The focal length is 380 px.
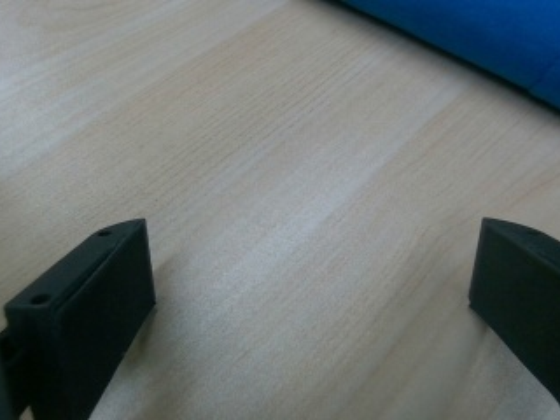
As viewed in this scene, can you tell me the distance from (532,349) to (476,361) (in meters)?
0.03

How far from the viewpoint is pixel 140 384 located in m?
0.09

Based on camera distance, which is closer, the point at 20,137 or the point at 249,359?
the point at 249,359

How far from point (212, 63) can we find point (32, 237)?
85mm

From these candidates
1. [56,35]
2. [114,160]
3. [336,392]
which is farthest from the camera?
[56,35]

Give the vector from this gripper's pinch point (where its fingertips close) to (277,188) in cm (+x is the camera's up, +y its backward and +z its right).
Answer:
(1.4, -0.3, -1.1)

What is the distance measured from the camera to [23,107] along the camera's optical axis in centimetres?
13.1

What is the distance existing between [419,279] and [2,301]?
0.363 ft

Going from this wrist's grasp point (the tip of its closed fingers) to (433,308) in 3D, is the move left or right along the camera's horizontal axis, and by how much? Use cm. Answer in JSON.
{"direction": "right", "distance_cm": 3.0}

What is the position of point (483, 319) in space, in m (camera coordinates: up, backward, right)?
(-0.028, -0.097, 0.053)

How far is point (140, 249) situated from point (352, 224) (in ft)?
0.19

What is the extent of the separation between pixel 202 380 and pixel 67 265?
0.04m

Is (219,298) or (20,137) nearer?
(219,298)

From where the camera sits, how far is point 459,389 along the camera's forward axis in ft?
0.29

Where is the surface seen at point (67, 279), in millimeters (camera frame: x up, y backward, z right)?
(-11, -62, -35)

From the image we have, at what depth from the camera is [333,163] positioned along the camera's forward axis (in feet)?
0.40

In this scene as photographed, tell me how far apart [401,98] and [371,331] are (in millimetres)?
83

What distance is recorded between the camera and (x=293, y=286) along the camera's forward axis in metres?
0.10

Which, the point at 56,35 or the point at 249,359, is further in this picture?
the point at 56,35

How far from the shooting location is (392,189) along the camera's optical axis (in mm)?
116

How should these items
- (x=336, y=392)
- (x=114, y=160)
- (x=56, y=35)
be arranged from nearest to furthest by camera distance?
(x=336, y=392), (x=114, y=160), (x=56, y=35)

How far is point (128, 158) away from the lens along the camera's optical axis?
0.398 ft

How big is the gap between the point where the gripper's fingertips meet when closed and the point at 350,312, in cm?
2.6

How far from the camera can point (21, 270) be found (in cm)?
10.3

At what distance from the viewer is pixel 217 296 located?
100 millimetres

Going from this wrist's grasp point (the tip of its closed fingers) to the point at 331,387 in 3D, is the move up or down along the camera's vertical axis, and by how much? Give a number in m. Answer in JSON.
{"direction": "down", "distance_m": 0.035}

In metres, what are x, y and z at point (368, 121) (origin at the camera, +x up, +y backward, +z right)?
(0.030, -0.129, 0.030)
